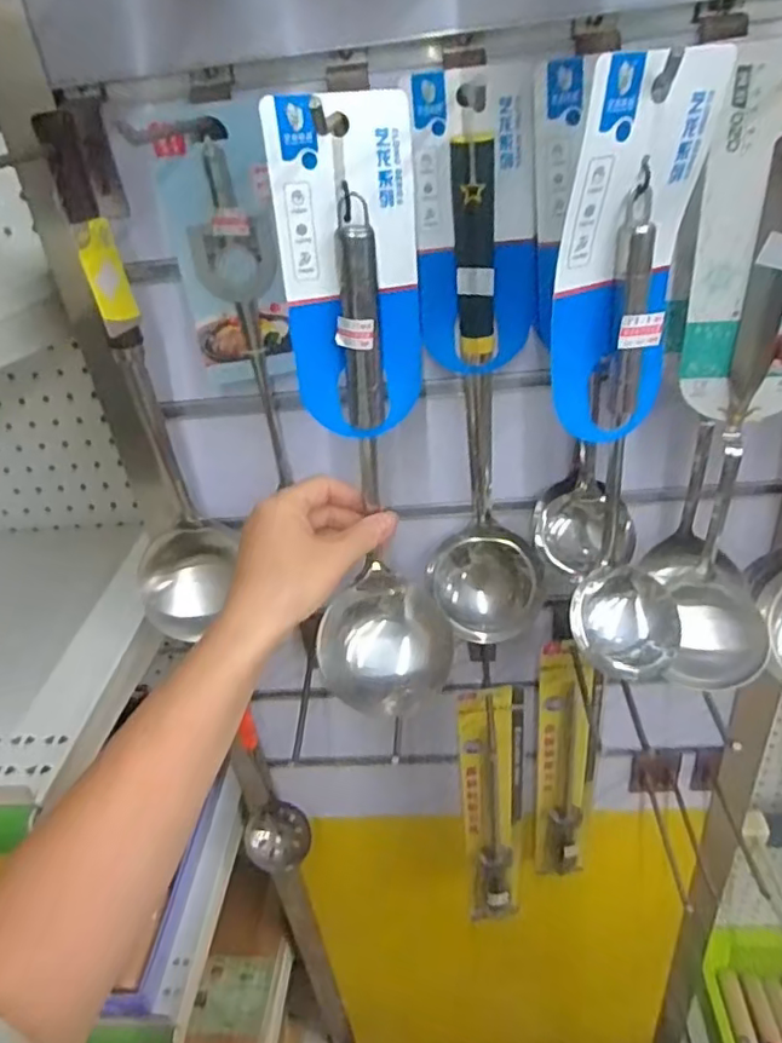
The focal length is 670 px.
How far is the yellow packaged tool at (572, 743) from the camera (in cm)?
64.7
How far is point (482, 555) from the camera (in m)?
0.439
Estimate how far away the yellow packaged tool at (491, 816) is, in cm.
62.5
